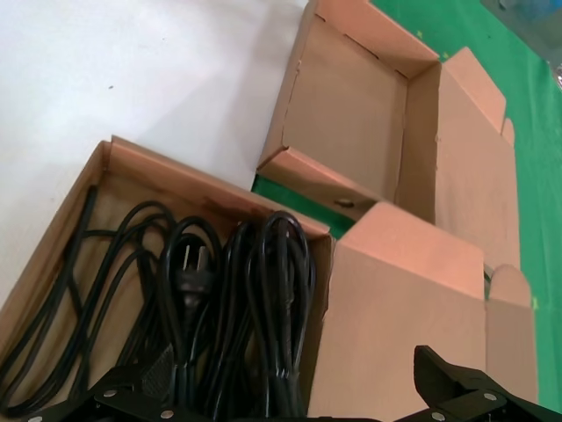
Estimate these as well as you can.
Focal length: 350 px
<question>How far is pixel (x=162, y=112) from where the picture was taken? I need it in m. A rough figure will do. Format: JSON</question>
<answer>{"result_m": 0.31}</answer>
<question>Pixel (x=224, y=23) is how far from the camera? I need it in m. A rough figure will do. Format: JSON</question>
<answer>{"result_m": 0.36}</answer>
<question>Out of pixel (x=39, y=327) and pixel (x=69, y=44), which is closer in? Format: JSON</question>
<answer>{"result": "pixel (x=39, y=327)"}</answer>
